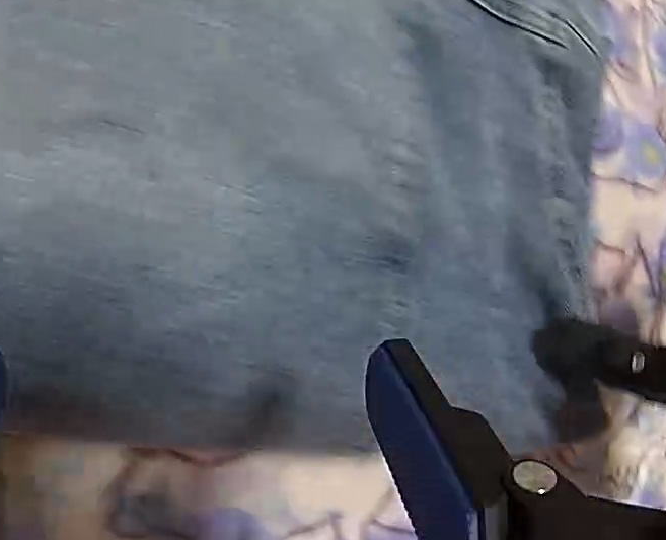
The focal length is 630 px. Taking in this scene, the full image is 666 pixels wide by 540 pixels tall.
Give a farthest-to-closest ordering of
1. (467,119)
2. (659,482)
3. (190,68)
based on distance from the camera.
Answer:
(659,482) > (467,119) > (190,68)

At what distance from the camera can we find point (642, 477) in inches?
14.43

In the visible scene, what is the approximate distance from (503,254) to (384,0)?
0.101 m

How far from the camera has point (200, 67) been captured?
151mm

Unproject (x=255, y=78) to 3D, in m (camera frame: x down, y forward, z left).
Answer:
(-0.051, 0.160, 0.020)

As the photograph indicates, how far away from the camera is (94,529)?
188 mm

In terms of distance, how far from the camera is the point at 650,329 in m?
0.358

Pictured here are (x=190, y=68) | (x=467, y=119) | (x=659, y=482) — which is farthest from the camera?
(x=659, y=482)

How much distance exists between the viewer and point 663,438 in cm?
38.0

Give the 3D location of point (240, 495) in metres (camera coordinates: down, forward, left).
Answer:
(0.083, 0.215, 0.030)

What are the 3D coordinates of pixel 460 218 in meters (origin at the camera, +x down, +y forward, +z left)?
(-0.017, 0.213, -0.045)

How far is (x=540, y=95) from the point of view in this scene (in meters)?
0.239

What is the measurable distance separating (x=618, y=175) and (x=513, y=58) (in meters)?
0.150

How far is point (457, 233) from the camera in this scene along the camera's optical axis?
213 mm

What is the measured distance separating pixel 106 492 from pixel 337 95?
14.8 cm

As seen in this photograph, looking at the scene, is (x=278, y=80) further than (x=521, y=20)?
No

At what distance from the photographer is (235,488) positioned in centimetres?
21.4

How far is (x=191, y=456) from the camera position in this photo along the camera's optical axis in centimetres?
20.5

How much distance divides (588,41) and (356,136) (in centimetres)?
14.8

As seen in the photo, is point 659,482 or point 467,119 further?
point 659,482

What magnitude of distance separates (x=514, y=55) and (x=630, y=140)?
0.533 feet

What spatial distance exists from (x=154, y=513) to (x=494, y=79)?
7.78 inches

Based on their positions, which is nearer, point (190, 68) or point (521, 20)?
point (190, 68)
